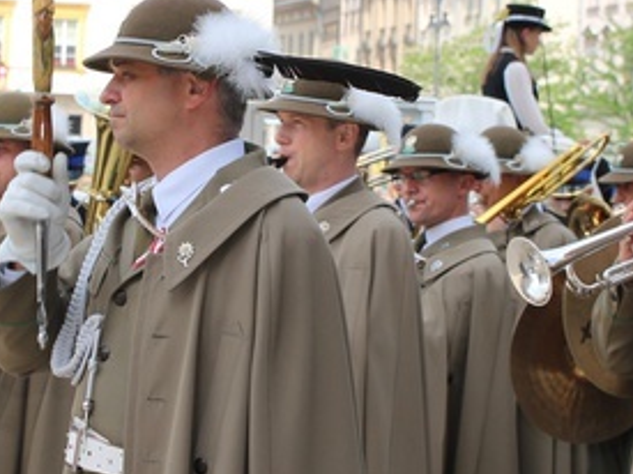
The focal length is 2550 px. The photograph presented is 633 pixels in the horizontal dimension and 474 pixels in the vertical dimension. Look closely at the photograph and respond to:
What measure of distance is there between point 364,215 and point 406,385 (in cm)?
63

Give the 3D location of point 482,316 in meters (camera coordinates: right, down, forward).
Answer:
(0.60, 0.29, 9.34)

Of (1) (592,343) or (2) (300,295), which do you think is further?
(1) (592,343)

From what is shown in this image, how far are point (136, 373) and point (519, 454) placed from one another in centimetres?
443

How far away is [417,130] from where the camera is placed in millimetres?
9529

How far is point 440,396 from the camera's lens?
8914mm

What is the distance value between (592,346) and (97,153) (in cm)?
166

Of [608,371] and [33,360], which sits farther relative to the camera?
[608,371]

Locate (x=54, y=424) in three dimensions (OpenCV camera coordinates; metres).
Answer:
(-0.78, 0.56, 7.59)

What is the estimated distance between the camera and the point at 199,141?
5862mm

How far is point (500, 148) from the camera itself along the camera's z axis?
1137 centimetres

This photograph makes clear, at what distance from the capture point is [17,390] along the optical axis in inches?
313

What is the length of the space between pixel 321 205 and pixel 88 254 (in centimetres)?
182

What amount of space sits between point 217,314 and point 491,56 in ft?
28.4

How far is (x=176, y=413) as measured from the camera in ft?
18.3

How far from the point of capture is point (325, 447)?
5595 millimetres

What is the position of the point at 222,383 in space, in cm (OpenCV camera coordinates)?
(-21, 32, 557)

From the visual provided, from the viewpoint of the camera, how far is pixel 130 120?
19.2 feet

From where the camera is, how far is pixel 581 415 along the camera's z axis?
8390 millimetres

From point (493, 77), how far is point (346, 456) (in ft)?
26.8

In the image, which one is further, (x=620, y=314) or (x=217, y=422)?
(x=620, y=314)
